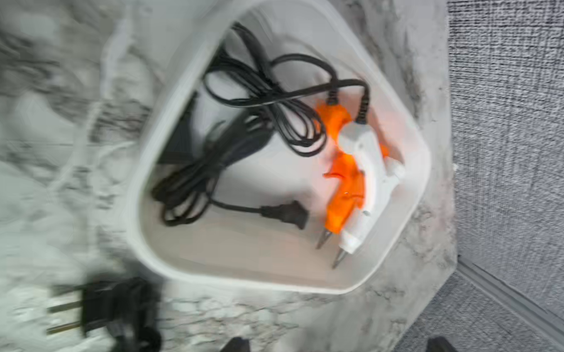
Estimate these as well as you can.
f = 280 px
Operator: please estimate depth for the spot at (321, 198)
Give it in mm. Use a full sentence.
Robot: In camera coordinates, the spot at (321, 198) has a depth of 288 mm.
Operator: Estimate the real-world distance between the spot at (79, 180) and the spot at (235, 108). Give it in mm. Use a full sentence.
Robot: The 3D distance between the spot at (79, 180) and the spot at (235, 108) comes to 99 mm.
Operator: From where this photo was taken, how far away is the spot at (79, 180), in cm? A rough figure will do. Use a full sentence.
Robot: The spot at (79, 180) appears at a camera distance of 19 cm.
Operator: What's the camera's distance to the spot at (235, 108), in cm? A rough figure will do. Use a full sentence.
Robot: In this image, the depth of the spot at (235, 108) is roughly 21 cm.
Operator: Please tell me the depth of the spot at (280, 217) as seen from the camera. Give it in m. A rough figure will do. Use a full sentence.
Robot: In camera coordinates, the spot at (280, 217) has a depth of 0.25 m.
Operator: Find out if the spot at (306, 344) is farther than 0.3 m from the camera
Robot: Yep.
